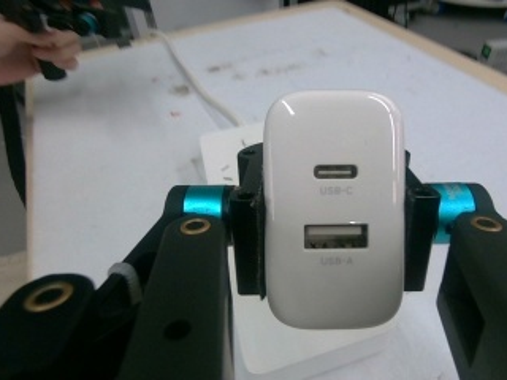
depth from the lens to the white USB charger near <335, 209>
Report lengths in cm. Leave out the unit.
8.8
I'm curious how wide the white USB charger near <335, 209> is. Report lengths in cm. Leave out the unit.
3.5
